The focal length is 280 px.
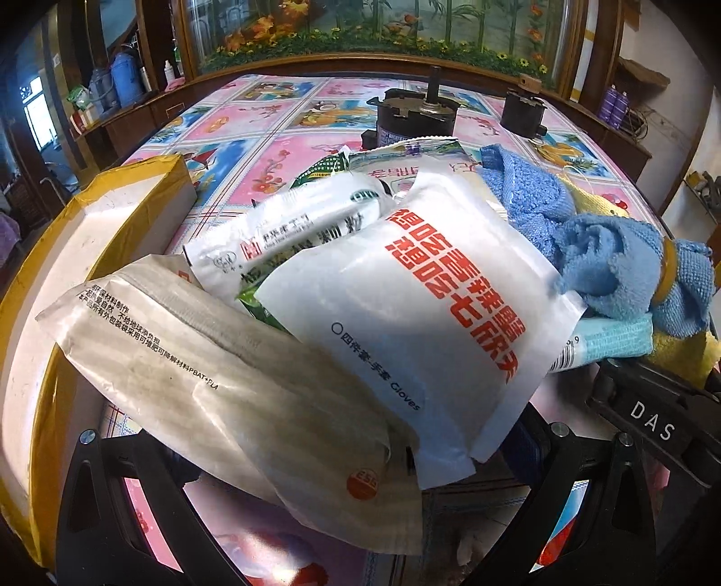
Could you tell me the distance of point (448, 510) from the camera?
81mm

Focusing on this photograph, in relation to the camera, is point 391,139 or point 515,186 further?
point 391,139

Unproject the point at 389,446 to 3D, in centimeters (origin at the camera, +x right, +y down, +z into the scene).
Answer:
(0.9, 4.2, 6.8)

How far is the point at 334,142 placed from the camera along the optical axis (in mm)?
238

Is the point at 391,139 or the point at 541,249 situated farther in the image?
the point at 391,139

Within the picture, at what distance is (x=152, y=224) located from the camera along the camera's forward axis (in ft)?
0.454

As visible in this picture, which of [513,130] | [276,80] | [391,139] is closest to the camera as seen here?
[391,139]

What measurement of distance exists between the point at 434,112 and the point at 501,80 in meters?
1.175

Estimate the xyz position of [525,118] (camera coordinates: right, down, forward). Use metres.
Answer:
(0.228, -0.239, 0.268)

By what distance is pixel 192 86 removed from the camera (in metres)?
0.884

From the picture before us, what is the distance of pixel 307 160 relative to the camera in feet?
0.717

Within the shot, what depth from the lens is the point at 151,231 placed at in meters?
0.139

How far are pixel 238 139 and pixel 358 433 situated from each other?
0.319 m

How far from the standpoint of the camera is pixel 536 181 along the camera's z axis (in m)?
0.095

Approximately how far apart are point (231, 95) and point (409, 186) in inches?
18.90

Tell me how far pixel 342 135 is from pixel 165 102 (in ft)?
4.490

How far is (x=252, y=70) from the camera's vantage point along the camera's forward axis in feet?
2.863

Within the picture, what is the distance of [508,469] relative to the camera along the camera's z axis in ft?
0.290

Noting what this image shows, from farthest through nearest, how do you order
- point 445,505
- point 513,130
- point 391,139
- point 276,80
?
point 276,80, point 513,130, point 391,139, point 445,505

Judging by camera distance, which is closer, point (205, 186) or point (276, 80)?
point (205, 186)

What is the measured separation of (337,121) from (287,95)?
0.598ft

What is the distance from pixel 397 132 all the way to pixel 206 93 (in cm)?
139.7

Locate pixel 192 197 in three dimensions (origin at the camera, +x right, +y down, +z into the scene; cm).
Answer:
(-13.1, -7.7, 18.3)
